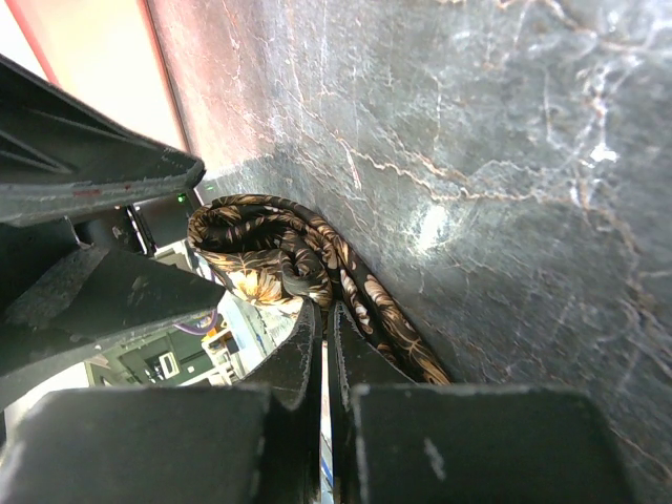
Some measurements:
What is the range offset of the surface at column 34, row 106 behind the surface at column 443, row 352 (centimetres)? No need to be exact. Don't use digits.

Three centimetres

If I drew a straight line from the surface at column 264, row 349 to the surface at column 95, row 201, how long would it be (centimetres)? No need to be exact. Don't use digits.

Thirty-six centimetres

Taking 6 centimetres as the threshold, is the surface at column 297, row 106 beyond it from the camera? Return a boolean.

True

Does the surface at column 72, row 288 fall at a range of less than 10 centimetres from the camera? Return a boolean.

False

Which sits in front relative to the camera, the surface at column 381, row 165 or the surface at column 264, row 349?

The surface at column 381, row 165

Give me the depth of the surface at column 95, row 201. (in centimetres) No need to be exact. Don't use digits.

Twelve centimetres

dist the surface at column 34, row 106 to the surface at column 443, row 352 (centimetres)? No need to be exact. Don't use digits.

Fifteen centimetres

